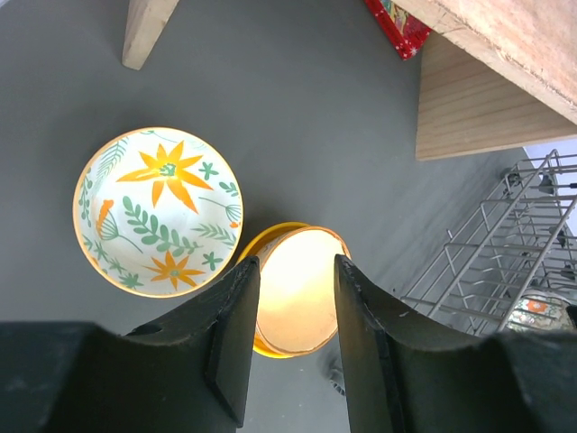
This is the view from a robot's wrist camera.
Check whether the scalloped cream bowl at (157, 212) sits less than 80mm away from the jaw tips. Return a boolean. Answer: False
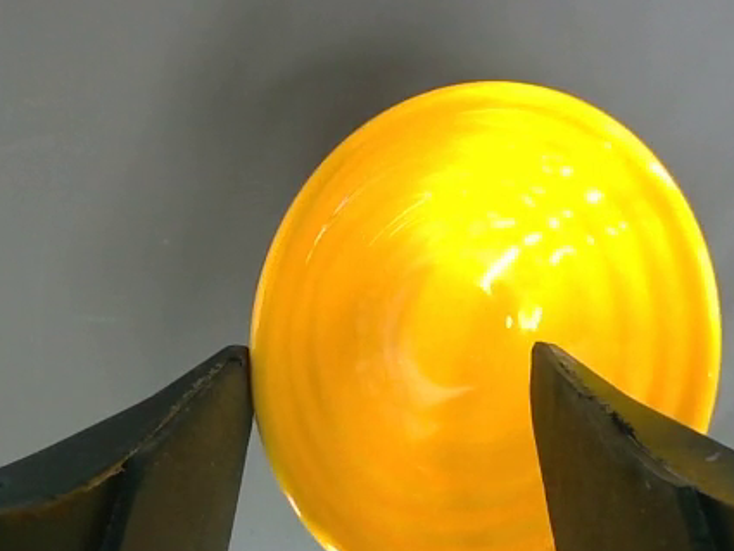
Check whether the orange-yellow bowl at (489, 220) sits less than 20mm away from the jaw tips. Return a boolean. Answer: False
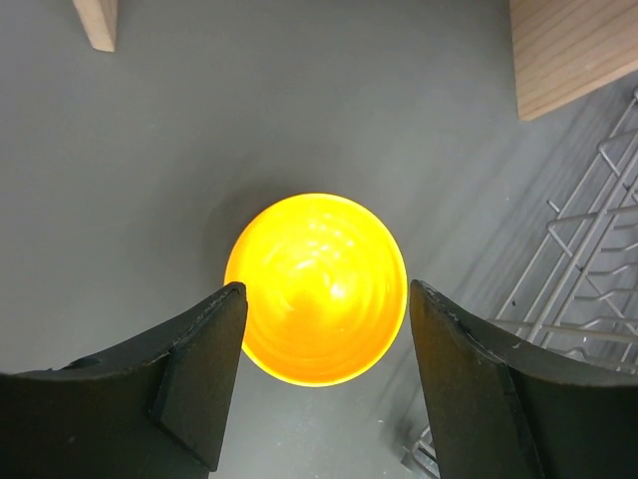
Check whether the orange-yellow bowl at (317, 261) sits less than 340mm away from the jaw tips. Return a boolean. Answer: True
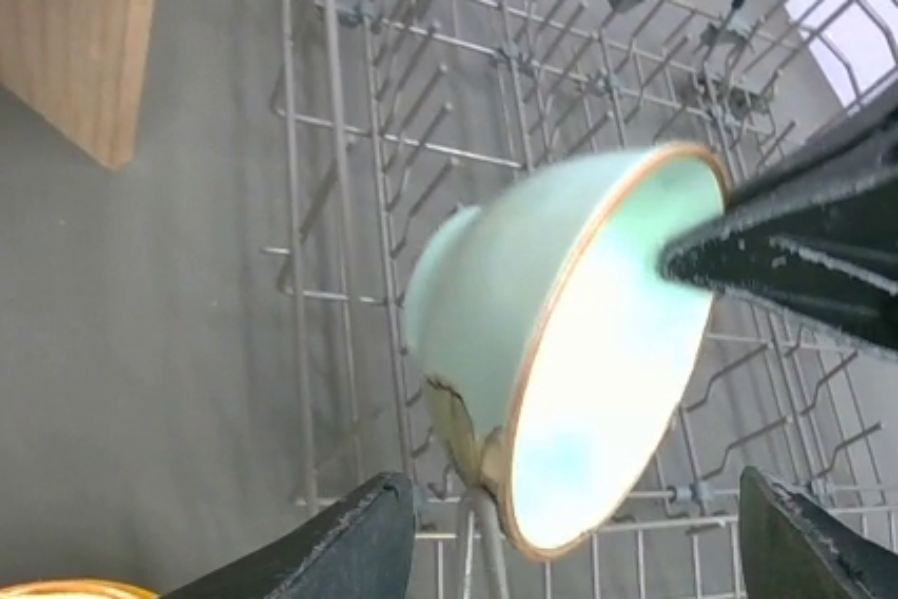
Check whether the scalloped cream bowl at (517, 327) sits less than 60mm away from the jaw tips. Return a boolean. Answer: True
